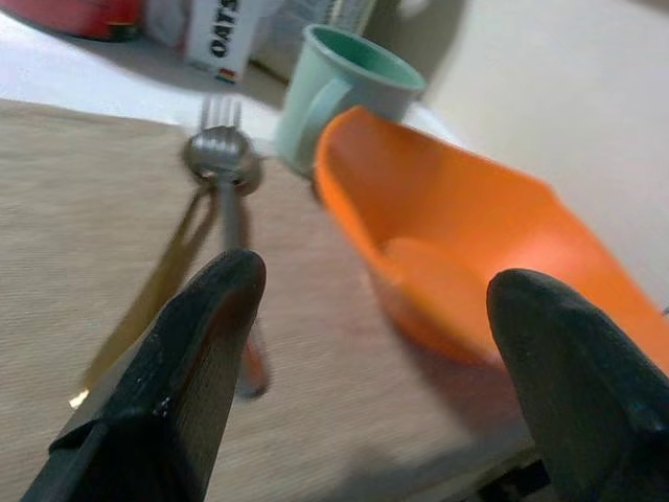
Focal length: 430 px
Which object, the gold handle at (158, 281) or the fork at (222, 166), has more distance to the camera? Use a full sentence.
In this photo, of the gold handle at (158, 281) and the fork at (222, 166), the more distant one is the fork.
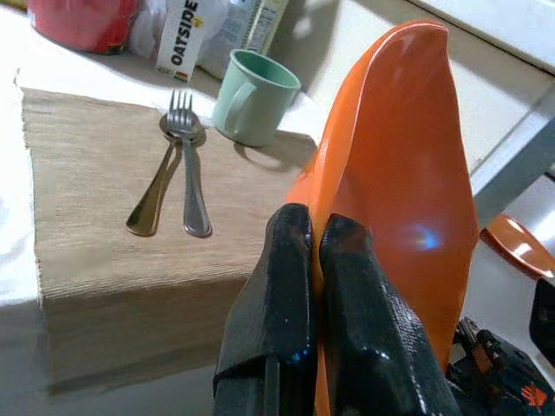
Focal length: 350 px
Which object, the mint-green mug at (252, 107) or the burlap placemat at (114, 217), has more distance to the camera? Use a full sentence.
In this photo, of the mint-green mug at (252, 107) and the burlap placemat at (114, 217), the more distant one is the mint-green mug.
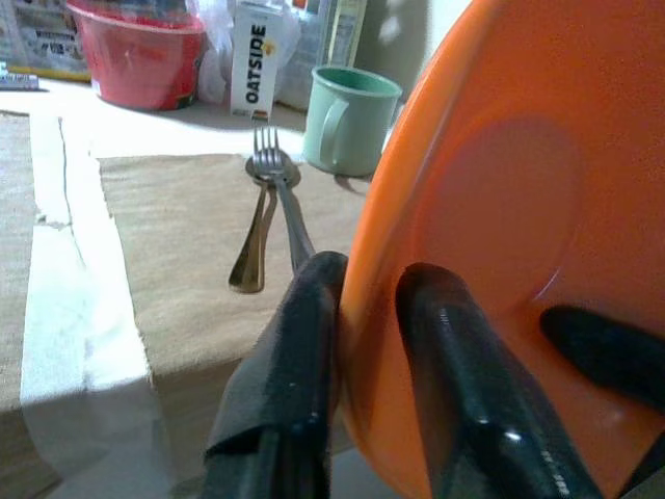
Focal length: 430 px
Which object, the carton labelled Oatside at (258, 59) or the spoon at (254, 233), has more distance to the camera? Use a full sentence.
In this photo, of the carton labelled Oatside at (258, 59) and the spoon at (254, 233), the more distant one is the carton labelled Oatside.
